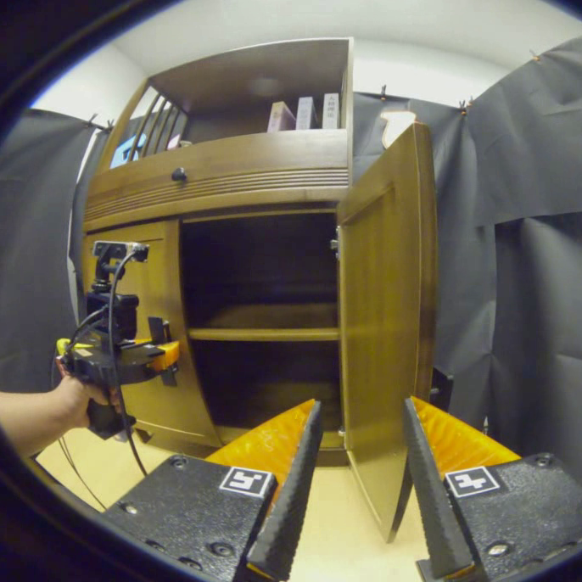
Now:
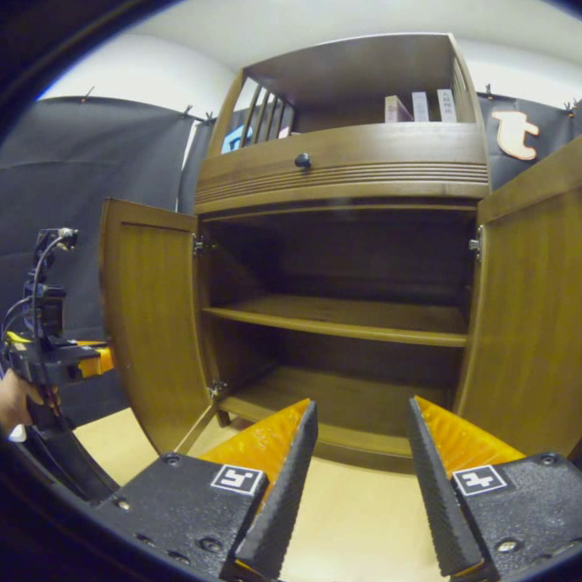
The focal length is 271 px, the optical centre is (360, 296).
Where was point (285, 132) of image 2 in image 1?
[174, 141]
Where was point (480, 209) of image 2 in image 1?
[338, 210]
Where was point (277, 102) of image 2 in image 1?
[172, 109]
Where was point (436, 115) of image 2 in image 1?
[318, 120]
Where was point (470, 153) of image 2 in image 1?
[334, 158]
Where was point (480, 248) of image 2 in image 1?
[338, 247]
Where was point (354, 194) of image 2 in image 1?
[225, 204]
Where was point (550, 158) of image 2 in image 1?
[378, 163]
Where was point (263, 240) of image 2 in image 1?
hidden
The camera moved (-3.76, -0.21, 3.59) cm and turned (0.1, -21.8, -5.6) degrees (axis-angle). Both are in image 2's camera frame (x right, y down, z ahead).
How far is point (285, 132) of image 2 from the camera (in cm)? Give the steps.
In image 1: (174, 141)
Lens distortion: too large to triangulate
Depth ≈ 78.0 cm
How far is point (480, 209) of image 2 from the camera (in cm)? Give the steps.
In image 1: (338, 210)
Lens distortion: too large to triangulate
Depth ≈ 32.9 cm
